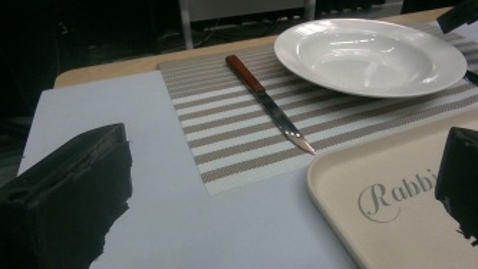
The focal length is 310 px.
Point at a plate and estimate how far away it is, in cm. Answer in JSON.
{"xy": [362, 56], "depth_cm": 41.5}
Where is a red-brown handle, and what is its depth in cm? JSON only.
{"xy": [234, 62], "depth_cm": 40.2}
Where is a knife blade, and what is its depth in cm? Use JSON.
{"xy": [282, 121], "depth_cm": 30.9}
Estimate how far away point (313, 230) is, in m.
0.213
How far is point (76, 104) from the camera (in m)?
0.347
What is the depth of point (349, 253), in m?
0.199
